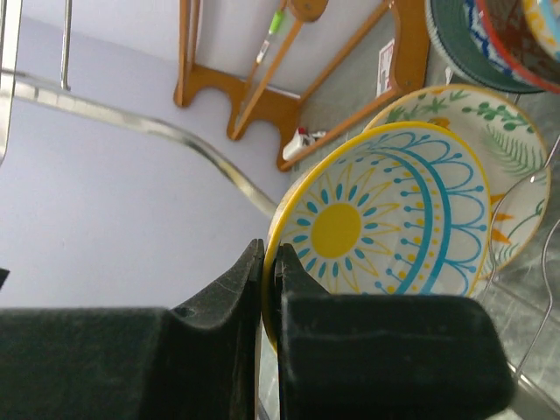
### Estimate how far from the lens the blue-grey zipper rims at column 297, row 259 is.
I can't tell, because I don't see any blue-grey zipper rims.

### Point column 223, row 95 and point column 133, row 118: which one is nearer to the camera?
It's point column 133, row 118.

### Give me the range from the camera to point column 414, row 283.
Roughly 18.4 centimetres from the viewpoint.

